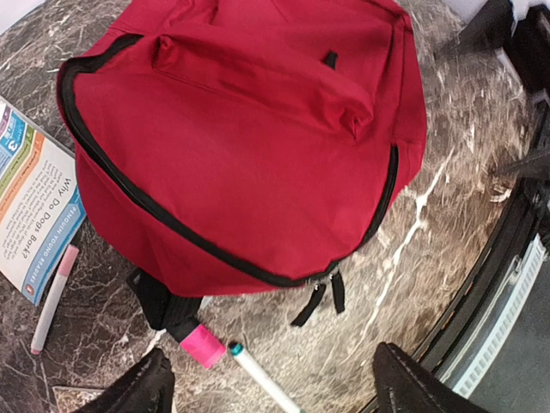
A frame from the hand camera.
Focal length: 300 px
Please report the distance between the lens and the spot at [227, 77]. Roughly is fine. 0.26 m
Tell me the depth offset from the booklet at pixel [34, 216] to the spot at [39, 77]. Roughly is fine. 0.04 m
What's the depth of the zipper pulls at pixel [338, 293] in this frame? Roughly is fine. 0.24 m
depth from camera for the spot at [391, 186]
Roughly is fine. 0.26 m
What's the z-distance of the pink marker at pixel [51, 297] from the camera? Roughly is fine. 0.22 m
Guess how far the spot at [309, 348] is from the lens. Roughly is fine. 0.25 m
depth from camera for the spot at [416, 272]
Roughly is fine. 0.28 m
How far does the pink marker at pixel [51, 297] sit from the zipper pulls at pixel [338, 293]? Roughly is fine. 0.26 m
